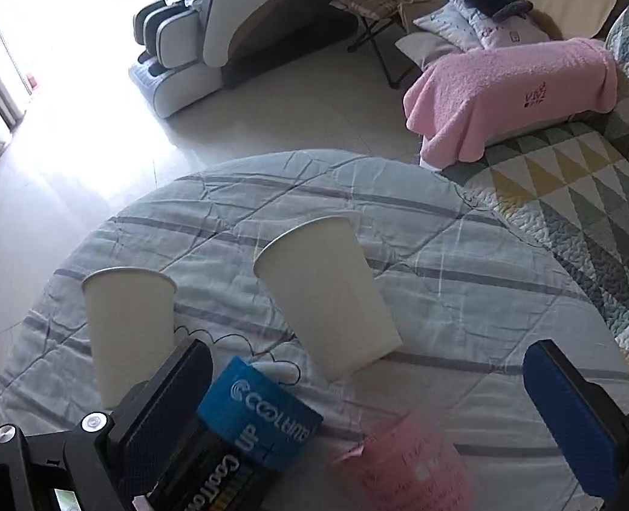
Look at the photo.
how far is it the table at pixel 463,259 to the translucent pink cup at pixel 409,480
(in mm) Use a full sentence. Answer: The actual distance between the table at pixel 463,259 and the translucent pink cup at pixel 409,480 is close to 175 mm.
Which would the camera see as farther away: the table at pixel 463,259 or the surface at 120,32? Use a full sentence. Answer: Between the table at pixel 463,259 and the surface at 120,32, the one lying at greater depth is the surface at 120,32.
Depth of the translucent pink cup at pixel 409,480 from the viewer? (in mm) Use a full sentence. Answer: The translucent pink cup at pixel 409,480 has a depth from the camera of 156 mm.
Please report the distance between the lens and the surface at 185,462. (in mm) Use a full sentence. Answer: In camera coordinates, the surface at 185,462 has a depth of 172 mm.
